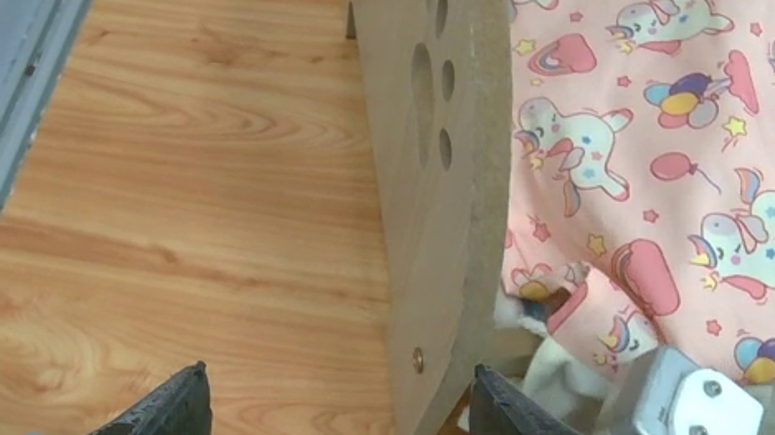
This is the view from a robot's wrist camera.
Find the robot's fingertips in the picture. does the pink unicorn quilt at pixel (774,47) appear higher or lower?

Higher.

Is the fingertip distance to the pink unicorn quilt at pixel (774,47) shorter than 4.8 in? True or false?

False.

